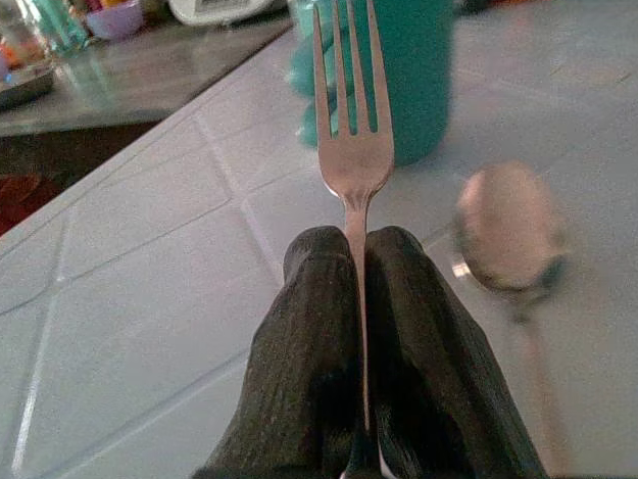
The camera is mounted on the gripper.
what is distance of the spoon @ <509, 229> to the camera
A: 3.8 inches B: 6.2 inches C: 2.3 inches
B
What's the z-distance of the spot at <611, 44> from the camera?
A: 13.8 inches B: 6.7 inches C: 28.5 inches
A
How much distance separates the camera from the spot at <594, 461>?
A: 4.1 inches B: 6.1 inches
A
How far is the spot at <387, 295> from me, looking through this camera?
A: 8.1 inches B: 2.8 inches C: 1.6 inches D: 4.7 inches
B
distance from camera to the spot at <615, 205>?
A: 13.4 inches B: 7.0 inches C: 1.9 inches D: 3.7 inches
B
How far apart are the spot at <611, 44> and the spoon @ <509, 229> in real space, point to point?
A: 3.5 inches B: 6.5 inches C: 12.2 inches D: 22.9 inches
C
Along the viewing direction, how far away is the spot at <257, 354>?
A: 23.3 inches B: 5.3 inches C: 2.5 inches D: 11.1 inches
C
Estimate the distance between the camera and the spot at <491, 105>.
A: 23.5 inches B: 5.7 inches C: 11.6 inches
C
